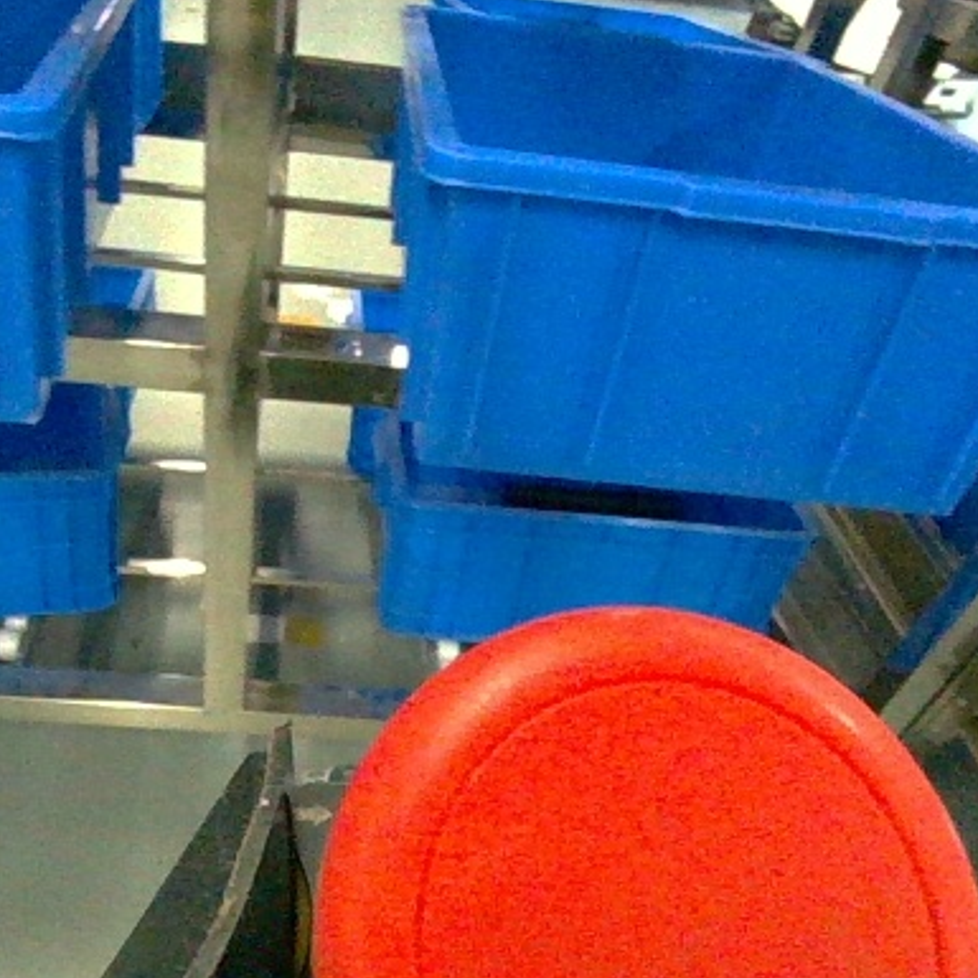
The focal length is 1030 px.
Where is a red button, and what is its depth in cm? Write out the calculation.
Pixel: (656, 885)
Edges: (321, 878), (976, 878)
Size in the image = 976 - 321 = 655 px
Real size ~ 4.1 cm
Distance from the camera = focal length * real size / size in the image = 1030 * 4.1 / 655 = 6.4 cm
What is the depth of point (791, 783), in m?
0.064
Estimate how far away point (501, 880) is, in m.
0.063
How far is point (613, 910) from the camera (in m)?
0.063
